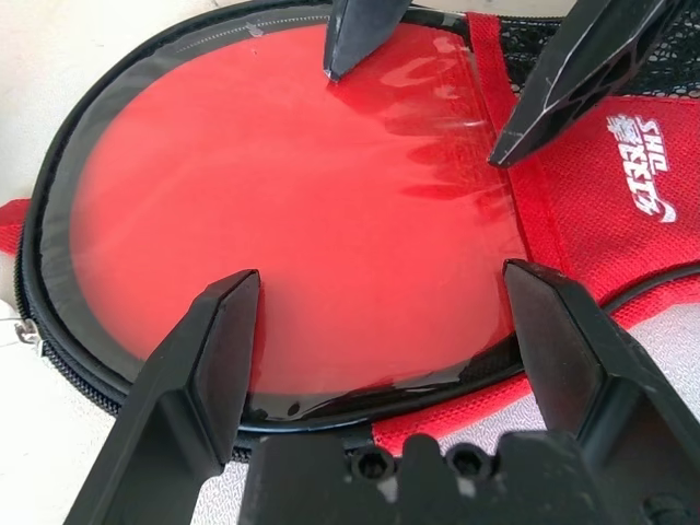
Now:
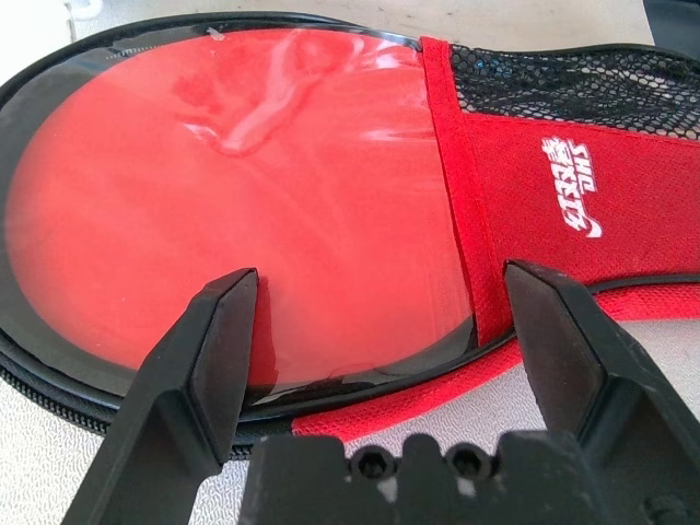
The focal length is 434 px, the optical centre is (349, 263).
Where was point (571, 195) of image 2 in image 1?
[641, 176]
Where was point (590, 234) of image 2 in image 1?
[663, 219]
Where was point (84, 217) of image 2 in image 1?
[165, 246]
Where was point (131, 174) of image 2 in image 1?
[201, 199]
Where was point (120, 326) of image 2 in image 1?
hidden
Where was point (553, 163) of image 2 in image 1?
[621, 143]
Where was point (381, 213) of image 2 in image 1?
[444, 216]
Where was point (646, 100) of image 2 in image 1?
out of view
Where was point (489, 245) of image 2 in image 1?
[557, 238]
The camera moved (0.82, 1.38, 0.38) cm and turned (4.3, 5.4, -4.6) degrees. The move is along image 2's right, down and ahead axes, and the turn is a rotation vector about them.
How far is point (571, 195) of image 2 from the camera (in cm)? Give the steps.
In image 1: (641, 176)
Lens distortion: small
Corrected for the turn = (641, 176) rotated by (-4.3, -5.4, 4.6) degrees = (587, 234)
Shift in y = 234 − 195 = 39 px
Pixels from centre = 234 − 263 = -29 px
Depth = (focal length × move down − pixels from centre × move ahead) ÷ shift = (434 × 1.38 − (-29) × 0.38) ÷ 39 = (598.92 − (-11.02)) ÷ 39 = 609.94 ÷ 39 = 15.6 cm
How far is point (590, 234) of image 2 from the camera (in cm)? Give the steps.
In image 1: (663, 219)
Lens distortion: small
Corrected for the turn = (663, 219) rotated by (-4.3, -5.4, 4.6) degrees = (605, 275)
Shift in y = 275 − 234 = 41 px
Pixels from centre = 275 − 263 = 12 px
Depth = (focal length × move down − pixels from centre × move ahead) ÷ shift = (434 × 1.38 − 12 × 0.38) ÷ 41 = (598.92 − 4.56) ÷ 41 = 594.36 ÷ 41 = 14.5 cm
